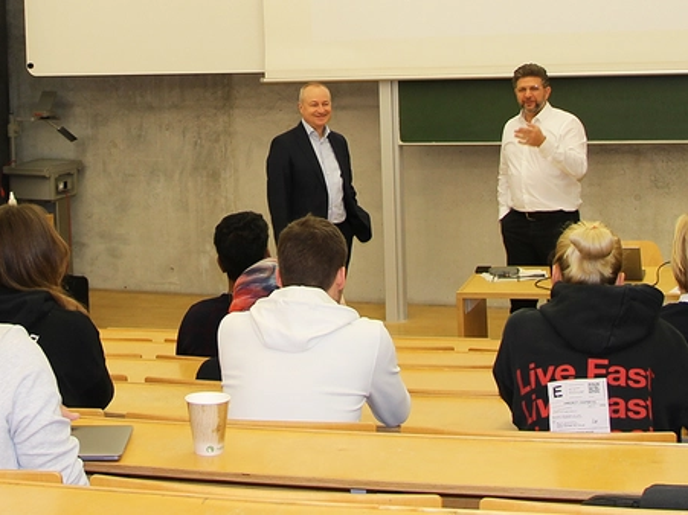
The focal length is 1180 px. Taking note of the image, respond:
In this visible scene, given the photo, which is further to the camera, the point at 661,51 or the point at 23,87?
the point at 23,87

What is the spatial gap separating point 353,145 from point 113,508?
6639mm

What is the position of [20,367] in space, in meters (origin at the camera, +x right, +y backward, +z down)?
(-0.61, -2.19, 0.21)

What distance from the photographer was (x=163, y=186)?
8.97 metres

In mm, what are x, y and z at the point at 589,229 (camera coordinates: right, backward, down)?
(685, -3316, -79)

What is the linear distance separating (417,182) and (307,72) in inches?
45.4

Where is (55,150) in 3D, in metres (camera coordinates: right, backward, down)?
(-2.25, -9.14, -0.84)

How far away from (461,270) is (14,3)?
398cm

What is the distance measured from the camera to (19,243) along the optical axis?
11.1 feet

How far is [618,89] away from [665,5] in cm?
56

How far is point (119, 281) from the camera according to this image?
925 centimetres

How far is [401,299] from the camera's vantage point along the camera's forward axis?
26.3 feet

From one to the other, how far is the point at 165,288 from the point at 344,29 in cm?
262

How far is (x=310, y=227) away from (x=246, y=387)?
52 cm

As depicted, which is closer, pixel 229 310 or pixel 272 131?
pixel 229 310

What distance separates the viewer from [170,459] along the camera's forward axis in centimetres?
252

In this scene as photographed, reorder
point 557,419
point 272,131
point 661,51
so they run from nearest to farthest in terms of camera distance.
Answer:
point 557,419 → point 661,51 → point 272,131

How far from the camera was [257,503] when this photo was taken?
195 centimetres

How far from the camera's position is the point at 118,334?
19.7 feet

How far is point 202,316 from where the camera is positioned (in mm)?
4388

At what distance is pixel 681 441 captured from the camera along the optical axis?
3.21m

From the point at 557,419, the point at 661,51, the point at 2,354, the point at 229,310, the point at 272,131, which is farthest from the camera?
the point at 272,131

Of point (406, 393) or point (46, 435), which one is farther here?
point (406, 393)
